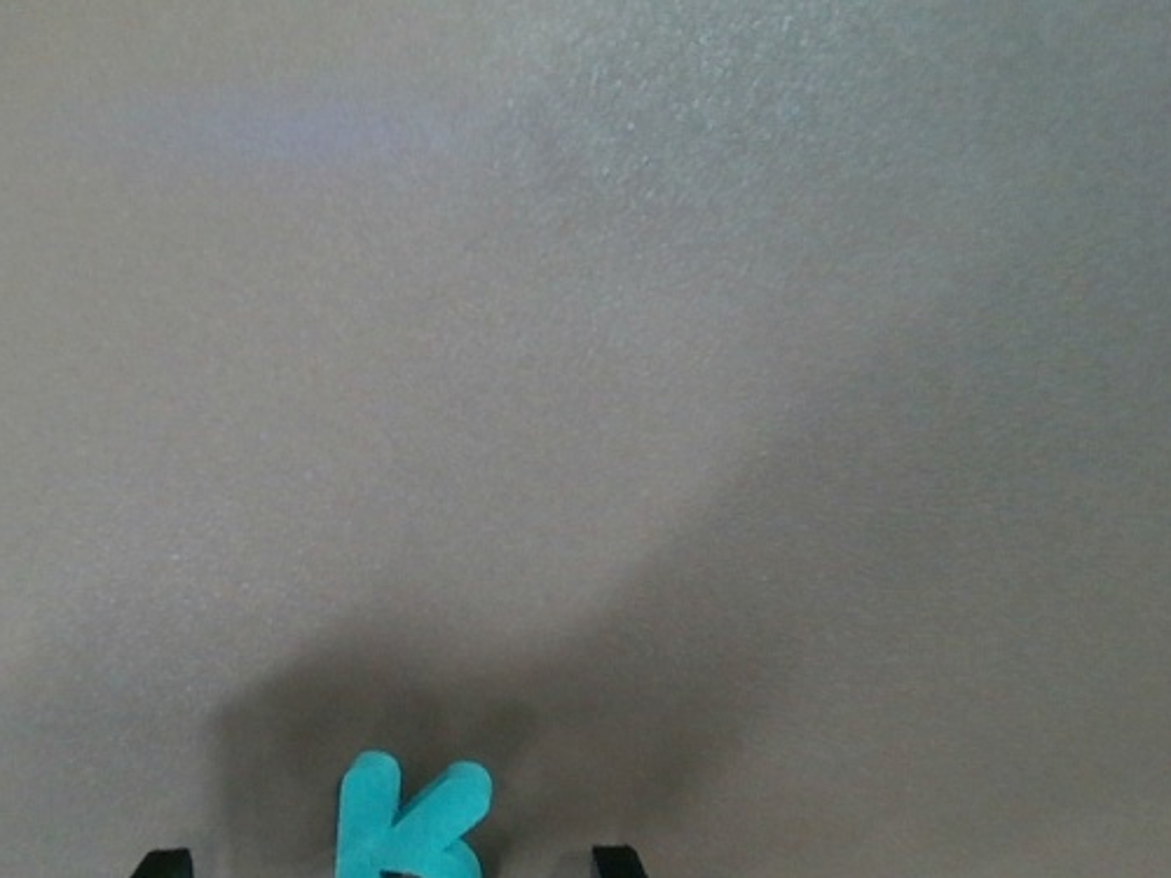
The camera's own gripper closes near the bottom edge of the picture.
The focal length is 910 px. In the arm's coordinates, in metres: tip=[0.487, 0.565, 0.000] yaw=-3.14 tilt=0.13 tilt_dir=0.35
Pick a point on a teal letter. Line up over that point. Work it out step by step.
Teal letter: at (387, 841)
Where the gripper would land: (392, 876)
Offset right in the picture ≈ 0.001 m
Offset up in the picture ≈ 0.010 m
Picture right, in the arm's axes = (cos(yaw), sin(yaw)) = (cos(-3.14), sin(-3.14)) = (-1.000, -0.002)
Picture up, in the arm's axes = (-sin(yaw), cos(yaw)) = (0.002, -1.000)
Move = offset right × picture right + offset up × picture up = 0.001 × (-1.000, -0.002) + 0.010 × (0.002, -1.000) = (-0.001, -0.010) m
Goal = tip + move = (0.487, 0.565) + (-0.001, -0.010) = (0.486, 0.555) m
Length of the move = √((-0.001)² + (-0.010)²) = 0.010 m
Lined up already (within 0.02 m)? 0.010 < 0.02, so yes
